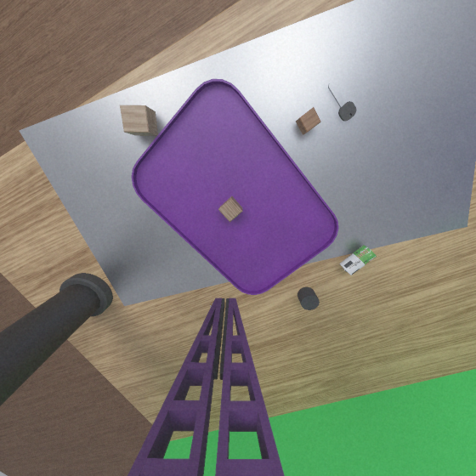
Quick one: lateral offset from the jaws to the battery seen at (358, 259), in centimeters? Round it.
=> right 20 cm
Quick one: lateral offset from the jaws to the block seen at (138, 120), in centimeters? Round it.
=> left 12 cm
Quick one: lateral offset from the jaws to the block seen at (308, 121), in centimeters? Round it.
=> right 10 cm
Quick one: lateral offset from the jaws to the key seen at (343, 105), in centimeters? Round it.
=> right 15 cm
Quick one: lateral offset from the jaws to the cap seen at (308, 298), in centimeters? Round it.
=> right 13 cm
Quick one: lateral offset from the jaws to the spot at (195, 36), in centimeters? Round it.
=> left 5 cm
